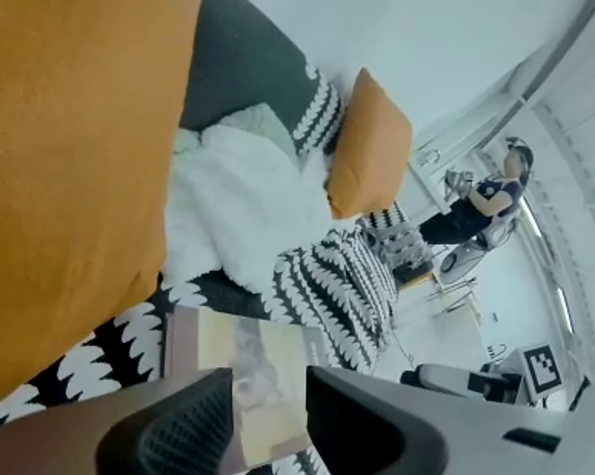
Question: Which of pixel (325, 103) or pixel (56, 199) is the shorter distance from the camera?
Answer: pixel (56, 199)

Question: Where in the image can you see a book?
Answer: (259, 363)

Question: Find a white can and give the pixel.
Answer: no white can in view

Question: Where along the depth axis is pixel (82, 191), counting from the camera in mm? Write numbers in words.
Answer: eighty-eight millimetres

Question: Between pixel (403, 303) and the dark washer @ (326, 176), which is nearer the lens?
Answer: not in frame

